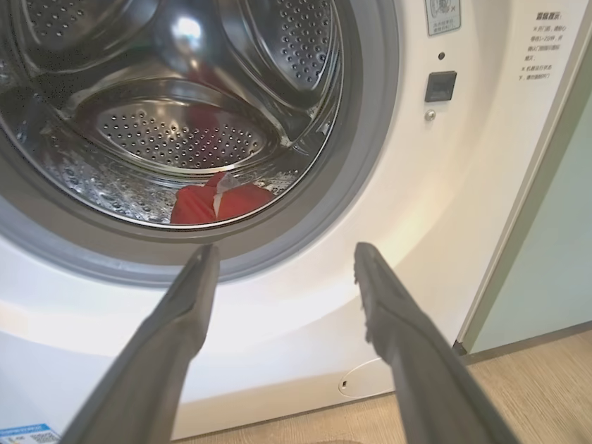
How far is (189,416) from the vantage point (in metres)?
0.45

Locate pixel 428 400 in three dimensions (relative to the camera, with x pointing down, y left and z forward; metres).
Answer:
(0.031, -0.023, 0.060)

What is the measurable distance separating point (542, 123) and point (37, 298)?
1.482 feet

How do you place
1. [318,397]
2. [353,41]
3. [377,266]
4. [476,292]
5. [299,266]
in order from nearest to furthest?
[377,266] → [353,41] → [299,266] → [476,292] → [318,397]

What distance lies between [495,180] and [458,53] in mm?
118

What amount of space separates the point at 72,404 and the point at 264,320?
237 millimetres

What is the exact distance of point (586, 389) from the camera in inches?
21.23

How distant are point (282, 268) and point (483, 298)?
0.911ft

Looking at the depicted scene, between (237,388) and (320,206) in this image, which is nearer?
(320,206)

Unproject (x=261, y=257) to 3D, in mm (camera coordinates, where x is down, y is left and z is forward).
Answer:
(33, 32, 329)

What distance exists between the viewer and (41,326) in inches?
12.30

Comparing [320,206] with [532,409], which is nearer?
[320,206]

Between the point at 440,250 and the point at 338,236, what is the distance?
104 millimetres

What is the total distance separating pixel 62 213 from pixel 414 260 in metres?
0.32

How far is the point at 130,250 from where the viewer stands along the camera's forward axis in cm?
31.4

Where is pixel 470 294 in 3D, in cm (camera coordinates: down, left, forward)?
(8.4, -20.3, 40.4)

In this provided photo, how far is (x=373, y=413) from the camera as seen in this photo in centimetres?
52.9

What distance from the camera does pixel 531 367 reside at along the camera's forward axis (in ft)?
1.89

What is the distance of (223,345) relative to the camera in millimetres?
371

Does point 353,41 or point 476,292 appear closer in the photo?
point 353,41

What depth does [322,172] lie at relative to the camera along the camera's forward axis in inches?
12.11

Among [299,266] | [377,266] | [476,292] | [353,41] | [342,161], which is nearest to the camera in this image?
[377,266]

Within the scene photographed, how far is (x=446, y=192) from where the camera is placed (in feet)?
1.00
